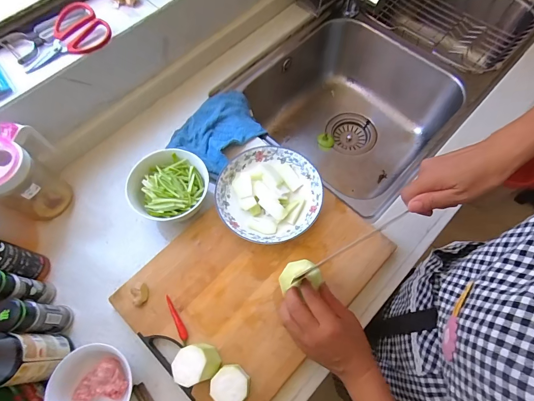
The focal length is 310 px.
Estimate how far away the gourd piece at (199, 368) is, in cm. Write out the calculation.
Edge pixels: (171, 364), (221, 364)
Actual span parallel to the image plane: about 6.8 cm
Apparent span = 221 - 171 = 50 px
Depth = focal length * actual span / apparent span = 310 * 6.8 / 50 = 42.2 cm
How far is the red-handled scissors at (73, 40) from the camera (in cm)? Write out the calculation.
Edge pixels: (26, 65), (111, 37)
Actual span parallel to the image plane: about 14.0 cm
Apparent span = sqrt((111 - 26)^2 + (65 - 37)^2) = 89 px
Depth = focal length * actual span / apparent span = 310 * 14.0 / 89 = 48.8 cm
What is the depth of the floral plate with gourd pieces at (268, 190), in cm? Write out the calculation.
Edge pixels: (214, 195), (323, 195)
Actual span parallel to the image plane: about 18.4 cm
Apparent span = 323 - 214 = 109 px
Depth = focal length * actual span / apparent span = 310 * 18.4 / 109 = 52.3 cm
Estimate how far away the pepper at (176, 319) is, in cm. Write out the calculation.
Edge pixels: (167, 294), (185, 344)
Actual span parallel to the image plane: about 7.8 cm
Apparent span = sqrt((185 - 167)^2 + (344 - 294)^2) = 53 px
Depth = focal length * actual span / apparent span = 310 * 7.8 / 53 = 45.6 cm
